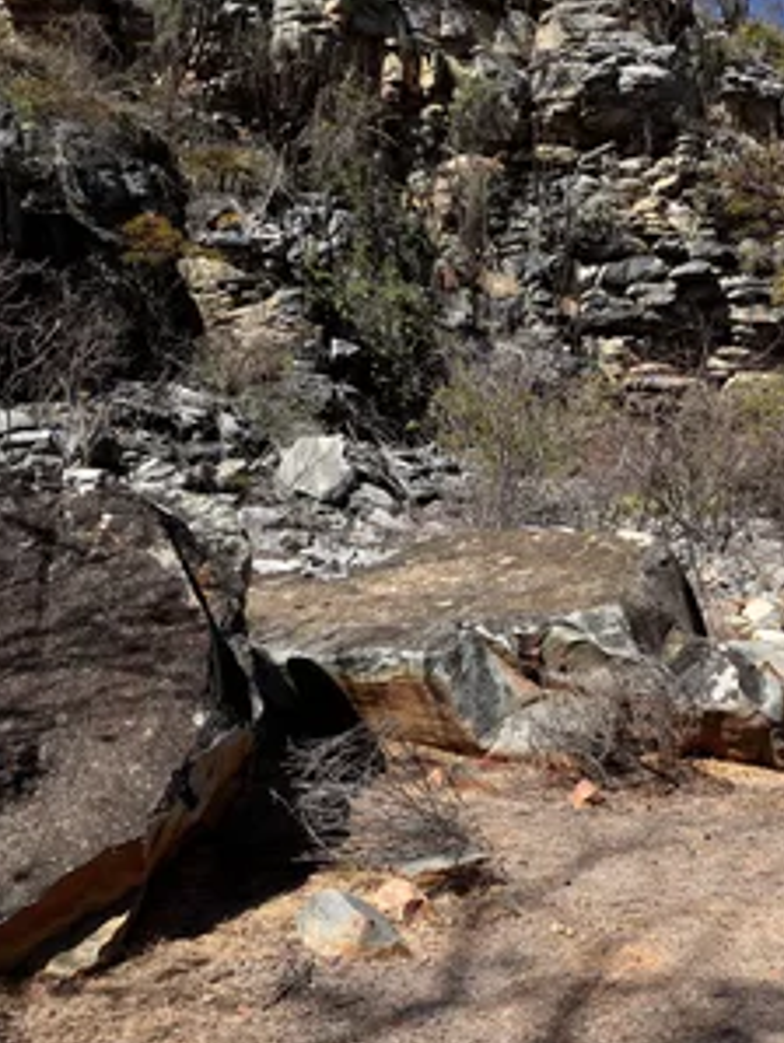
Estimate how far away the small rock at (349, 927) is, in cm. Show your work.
Edge pixels: (295, 931), (399, 932)
True size ~ 22.0 cm
Size in pixels = sqrt((399 - 295)**2 + (932 - 931)**2) = 104 px
Focal length ~ 1170 px
Distance from the camera = focal length * true size / size in pixels = 1170 * 22.0 / 104 = 247.5 cm
